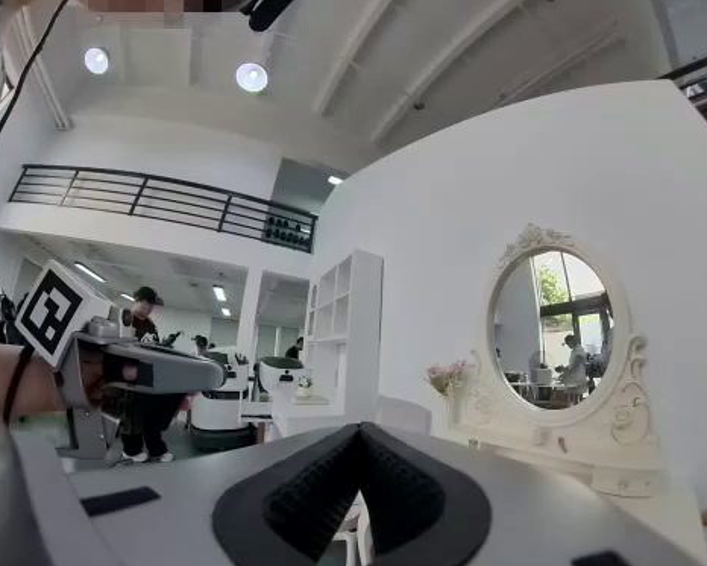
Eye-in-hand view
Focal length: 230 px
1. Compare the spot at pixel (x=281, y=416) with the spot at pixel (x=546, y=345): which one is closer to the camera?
The spot at pixel (x=546, y=345)
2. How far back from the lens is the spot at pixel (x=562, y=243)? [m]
About 0.63 metres
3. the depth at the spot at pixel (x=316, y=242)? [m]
About 3.99 metres
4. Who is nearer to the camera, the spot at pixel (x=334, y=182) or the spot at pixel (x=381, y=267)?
The spot at pixel (x=381, y=267)
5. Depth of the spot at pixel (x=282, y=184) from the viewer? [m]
About 4.66 metres
